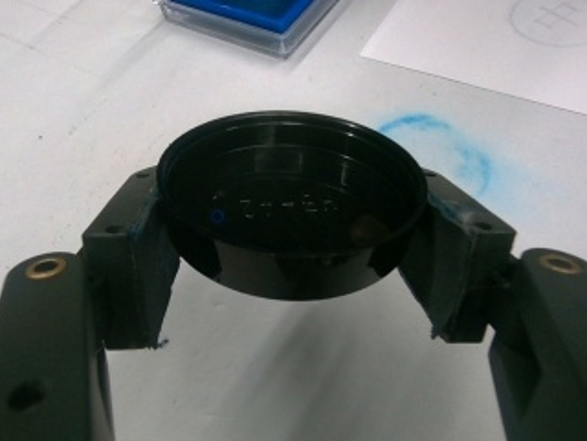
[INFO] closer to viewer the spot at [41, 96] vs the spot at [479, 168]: spot at [479, 168]
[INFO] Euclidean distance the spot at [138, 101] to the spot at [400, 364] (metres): 0.170
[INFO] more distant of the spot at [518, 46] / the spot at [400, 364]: spot at [518, 46]
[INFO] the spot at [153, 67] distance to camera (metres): 0.210
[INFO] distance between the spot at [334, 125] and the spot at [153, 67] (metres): 0.160
